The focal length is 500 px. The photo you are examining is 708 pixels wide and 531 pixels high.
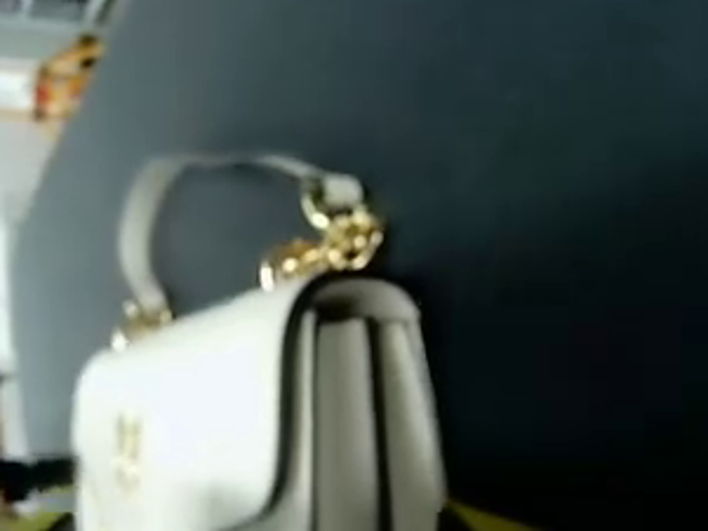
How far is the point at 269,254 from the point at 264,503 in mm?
112

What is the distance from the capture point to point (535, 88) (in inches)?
4.65

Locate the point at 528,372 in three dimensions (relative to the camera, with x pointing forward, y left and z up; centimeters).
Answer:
(11.8, -4.4, -2.5)

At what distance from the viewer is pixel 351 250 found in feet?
0.499

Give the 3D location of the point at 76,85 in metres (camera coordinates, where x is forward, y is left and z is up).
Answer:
(2.882, 1.807, 1.295)

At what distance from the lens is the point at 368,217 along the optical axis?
0.504ft

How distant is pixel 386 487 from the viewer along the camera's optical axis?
118mm

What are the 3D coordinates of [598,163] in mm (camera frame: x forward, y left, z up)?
(106, -58, 25)

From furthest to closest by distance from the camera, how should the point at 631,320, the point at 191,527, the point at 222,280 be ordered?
the point at 222,280 > the point at 191,527 > the point at 631,320

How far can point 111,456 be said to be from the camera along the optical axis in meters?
0.173

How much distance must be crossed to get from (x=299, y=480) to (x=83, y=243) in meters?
0.391

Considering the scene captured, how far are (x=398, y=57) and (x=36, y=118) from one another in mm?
3310

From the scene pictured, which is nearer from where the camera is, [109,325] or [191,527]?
[191,527]

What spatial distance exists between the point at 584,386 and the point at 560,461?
0.019 m

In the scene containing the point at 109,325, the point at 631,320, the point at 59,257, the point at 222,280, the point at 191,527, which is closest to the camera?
the point at 631,320

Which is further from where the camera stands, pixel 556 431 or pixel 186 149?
pixel 186 149

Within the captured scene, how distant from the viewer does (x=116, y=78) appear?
35.4cm

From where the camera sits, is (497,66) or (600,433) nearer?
(600,433)

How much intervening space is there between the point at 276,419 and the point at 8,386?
2.544 metres

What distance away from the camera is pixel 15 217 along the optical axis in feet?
7.733

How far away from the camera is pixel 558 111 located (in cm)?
11.4

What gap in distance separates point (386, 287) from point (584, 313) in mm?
50

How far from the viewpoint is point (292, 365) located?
0.352ft
